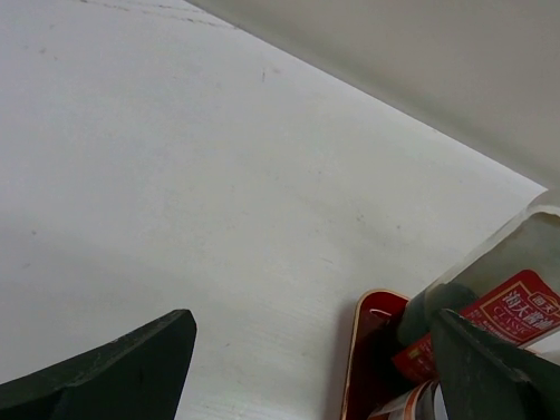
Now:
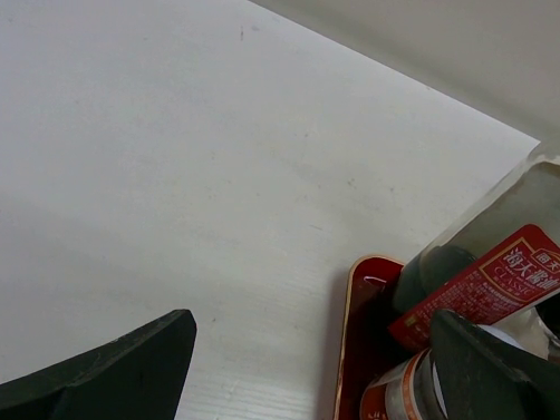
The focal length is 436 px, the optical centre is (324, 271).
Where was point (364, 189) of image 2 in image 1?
[372, 225]
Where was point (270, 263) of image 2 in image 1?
[282, 292]
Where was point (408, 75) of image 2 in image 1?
[417, 118]
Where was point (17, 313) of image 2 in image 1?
[46, 329]
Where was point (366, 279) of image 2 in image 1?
[372, 311]
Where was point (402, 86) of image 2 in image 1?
[411, 128]
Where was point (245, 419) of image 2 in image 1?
out of view
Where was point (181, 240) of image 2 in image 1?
[200, 266]
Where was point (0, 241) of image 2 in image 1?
[34, 260]
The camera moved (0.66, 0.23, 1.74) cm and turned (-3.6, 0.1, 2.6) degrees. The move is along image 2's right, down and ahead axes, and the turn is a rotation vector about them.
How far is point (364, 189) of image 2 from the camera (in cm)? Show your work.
In image 1: (372, 225)
Lens distortion: small
Without the rotation = (372, 225) rotated by (3.6, -0.1, -2.6) degrees = (369, 195)
Parallax in y = 195 - 189 = 6 px, too small to triangulate
Estimated depth ~ 38.9 cm
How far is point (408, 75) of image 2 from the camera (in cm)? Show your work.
In image 1: (417, 118)
Lens distortion: small
Without the rotation = (417, 118) rotated by (3.6, -0.1, -2.6) degrees = (411, 82)
Parallax in y = 82 - 75 = 7 px, too small to triangulate
Estimated depth ~ 52.8 cm
